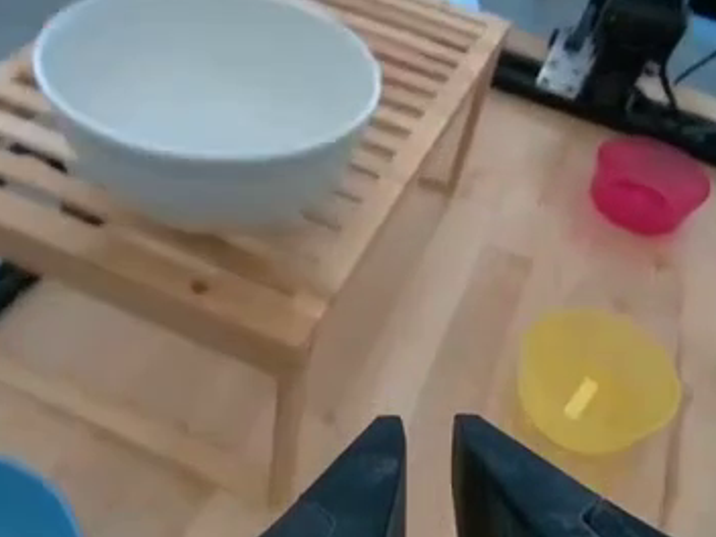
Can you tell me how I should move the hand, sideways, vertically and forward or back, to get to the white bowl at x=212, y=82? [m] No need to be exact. left by 0.10m; up by 0.06m; forward by 0.28m
